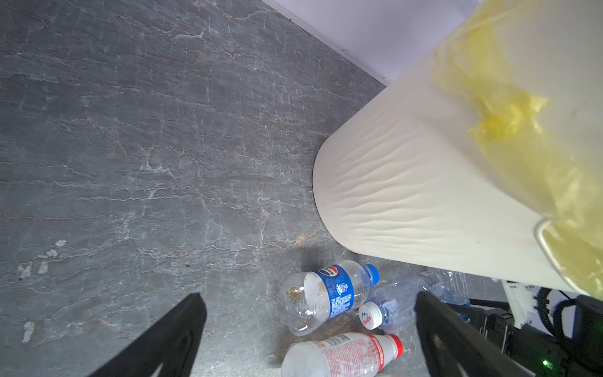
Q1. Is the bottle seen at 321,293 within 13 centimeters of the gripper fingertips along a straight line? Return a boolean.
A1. False

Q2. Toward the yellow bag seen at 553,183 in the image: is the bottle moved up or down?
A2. Up.

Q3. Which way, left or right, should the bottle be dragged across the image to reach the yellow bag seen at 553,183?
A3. Right.

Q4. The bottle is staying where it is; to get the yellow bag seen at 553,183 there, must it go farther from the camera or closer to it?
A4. Farther.

